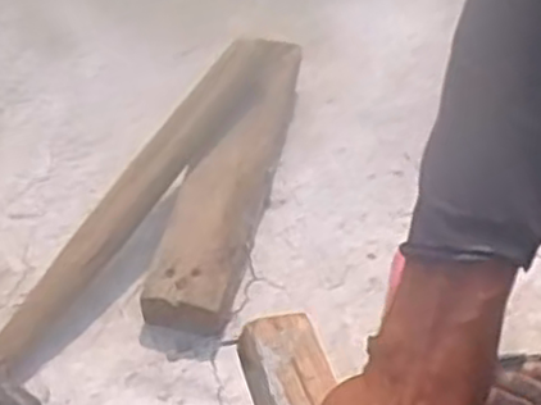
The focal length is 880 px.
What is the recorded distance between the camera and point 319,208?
0.666 m

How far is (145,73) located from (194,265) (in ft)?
0.750

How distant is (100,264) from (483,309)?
0.300 meters

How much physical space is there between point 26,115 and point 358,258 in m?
0.293

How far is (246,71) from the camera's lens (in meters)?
0.668

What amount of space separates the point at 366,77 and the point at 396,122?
0.051m

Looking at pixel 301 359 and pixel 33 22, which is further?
pixel 33 22

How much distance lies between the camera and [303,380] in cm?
44.9

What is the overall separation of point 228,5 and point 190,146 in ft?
0.691

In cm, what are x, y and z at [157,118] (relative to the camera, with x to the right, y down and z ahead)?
(-9.4, -6.9, 72.0)

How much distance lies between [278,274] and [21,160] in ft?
0.742

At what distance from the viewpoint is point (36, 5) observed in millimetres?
791

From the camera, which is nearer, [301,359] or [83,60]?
[301,359]

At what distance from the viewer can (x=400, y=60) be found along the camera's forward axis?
769mm

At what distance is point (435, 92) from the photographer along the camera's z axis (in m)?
0.748

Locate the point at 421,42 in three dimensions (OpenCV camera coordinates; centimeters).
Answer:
(13.2, -14.0, 78.2)

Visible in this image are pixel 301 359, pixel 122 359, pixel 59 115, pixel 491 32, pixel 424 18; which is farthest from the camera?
pixel 424 18

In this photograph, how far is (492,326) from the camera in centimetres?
40.8

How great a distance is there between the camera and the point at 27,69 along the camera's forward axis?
73.7 centimetres

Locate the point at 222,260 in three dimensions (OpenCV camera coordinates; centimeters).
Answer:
(-3.3, 4.0, 59.2)

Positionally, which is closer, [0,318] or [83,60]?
[0,318]

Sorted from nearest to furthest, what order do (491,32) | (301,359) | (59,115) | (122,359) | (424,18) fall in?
(491,32), (301,359), (122,359), (59,115), (424,18)

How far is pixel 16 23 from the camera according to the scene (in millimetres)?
774
